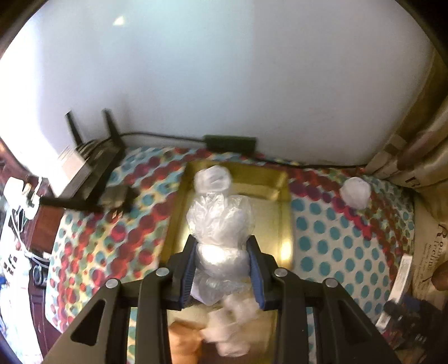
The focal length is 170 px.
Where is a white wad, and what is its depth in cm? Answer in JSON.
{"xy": [213, 177], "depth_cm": 21.4}
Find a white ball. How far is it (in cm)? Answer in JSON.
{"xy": [355, 193], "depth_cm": 23.9}
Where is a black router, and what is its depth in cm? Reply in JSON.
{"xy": [92, 159], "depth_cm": 27.0}
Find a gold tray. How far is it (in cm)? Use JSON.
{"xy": [284, 221], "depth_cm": 22.8}
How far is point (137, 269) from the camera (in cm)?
21.7
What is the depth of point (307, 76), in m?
0.184
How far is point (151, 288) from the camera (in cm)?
6.0
